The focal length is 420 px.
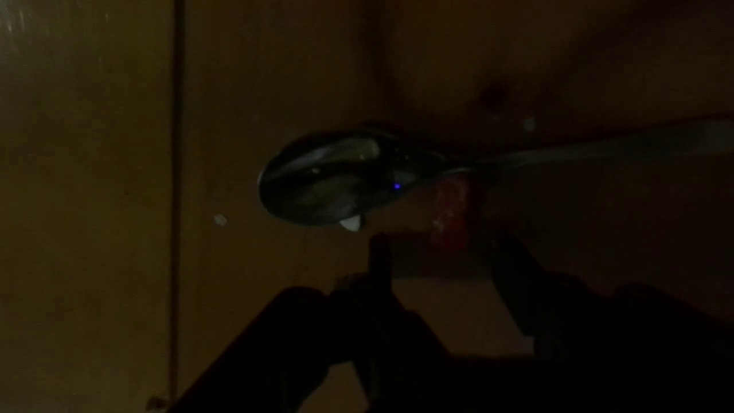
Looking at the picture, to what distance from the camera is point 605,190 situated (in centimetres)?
15.7

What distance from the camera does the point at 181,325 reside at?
17.6 centimetres

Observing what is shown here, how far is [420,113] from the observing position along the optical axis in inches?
5.53

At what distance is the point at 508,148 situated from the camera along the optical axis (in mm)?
148

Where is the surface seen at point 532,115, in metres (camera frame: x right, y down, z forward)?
(0.055, -0.032, 0.143)

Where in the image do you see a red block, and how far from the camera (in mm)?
(451,215), 157 mm

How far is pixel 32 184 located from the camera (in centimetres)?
14.6

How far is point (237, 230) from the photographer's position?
0.157 meters

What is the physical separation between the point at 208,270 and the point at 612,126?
0.157m

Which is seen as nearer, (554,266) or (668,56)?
(668,56)

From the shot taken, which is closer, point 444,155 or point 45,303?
point 444,155

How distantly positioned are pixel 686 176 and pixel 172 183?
0.187 metres

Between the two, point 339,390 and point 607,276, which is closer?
point 607,276

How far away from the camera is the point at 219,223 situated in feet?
0.511

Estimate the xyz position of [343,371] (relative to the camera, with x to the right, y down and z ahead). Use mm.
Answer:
(-12, 74, 192)

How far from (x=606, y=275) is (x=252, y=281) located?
0.478 feet

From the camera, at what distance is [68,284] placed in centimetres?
16.5

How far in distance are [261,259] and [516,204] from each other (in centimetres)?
9.9

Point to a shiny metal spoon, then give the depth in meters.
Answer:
[338, 177], 0.132 meters
